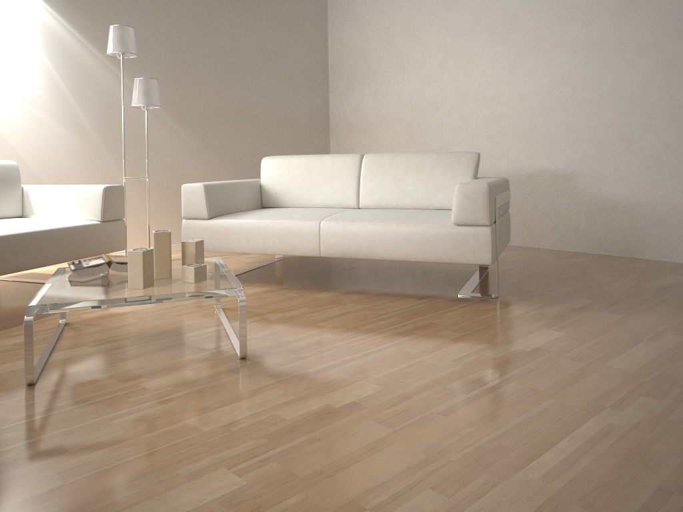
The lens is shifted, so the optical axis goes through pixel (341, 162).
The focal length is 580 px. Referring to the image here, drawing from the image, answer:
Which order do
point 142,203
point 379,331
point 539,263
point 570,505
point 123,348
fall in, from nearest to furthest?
point 570,505
point 123,348
point 379,331
point 539,263
point 142,203

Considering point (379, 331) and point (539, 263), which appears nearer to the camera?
point (379, 331)

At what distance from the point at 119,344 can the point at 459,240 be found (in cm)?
157

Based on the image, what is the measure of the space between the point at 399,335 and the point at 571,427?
2.94 ft

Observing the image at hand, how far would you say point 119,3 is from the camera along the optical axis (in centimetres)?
464

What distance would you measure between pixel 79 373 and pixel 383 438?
43.5 inches

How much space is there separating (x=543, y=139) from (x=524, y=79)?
0.49m

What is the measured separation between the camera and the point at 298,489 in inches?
48.8

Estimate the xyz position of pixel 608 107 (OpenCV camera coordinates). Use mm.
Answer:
(1866, -389, 4081)

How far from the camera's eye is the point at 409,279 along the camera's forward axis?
3403 millimetres

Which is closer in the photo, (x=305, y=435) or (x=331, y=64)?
(x=305, y=435)

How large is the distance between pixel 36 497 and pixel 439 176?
2.64m

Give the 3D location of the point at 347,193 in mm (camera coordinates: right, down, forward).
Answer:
(40, 196, 3675)

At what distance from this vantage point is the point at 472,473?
1291 millimetres

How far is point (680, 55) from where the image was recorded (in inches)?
148

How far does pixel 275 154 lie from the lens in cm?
568

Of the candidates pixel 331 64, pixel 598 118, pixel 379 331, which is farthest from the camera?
pixel 331 64

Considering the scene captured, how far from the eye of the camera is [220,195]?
136 inches

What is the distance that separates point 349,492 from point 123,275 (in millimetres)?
1468

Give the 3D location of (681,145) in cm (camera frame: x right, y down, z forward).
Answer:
(219, -11, 375)

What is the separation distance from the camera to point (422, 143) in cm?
528

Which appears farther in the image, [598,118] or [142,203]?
[142,203]

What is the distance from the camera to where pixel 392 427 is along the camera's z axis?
1517mm
